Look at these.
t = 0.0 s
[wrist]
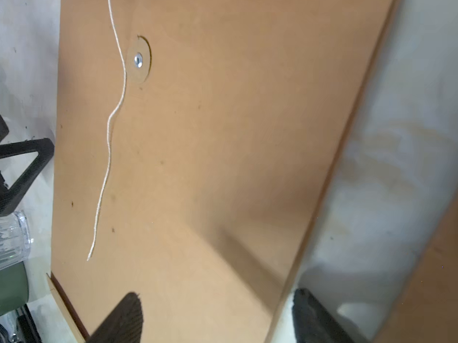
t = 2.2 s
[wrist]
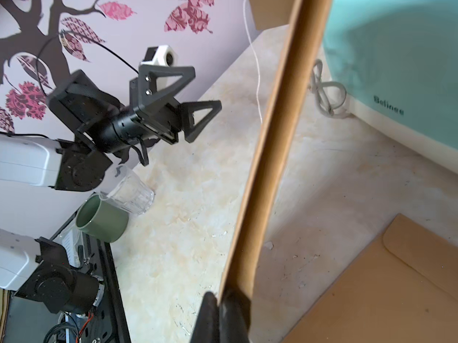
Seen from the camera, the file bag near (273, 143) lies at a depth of 3 in.
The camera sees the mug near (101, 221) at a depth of 20 in.
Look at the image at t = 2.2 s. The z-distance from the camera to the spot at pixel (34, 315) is 22 in.
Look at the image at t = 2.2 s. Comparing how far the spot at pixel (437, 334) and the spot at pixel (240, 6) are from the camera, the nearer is the spot at pixel (437, 334).
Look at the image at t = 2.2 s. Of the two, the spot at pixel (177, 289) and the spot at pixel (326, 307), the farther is the spot at pixel (177, 289).
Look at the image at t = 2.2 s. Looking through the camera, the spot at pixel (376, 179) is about 13 in away.
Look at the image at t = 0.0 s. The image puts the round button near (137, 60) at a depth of 5 in.
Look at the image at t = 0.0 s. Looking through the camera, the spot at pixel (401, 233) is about 3 in away.
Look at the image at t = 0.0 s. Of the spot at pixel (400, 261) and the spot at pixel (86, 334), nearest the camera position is the spot at pixel (400, 261).
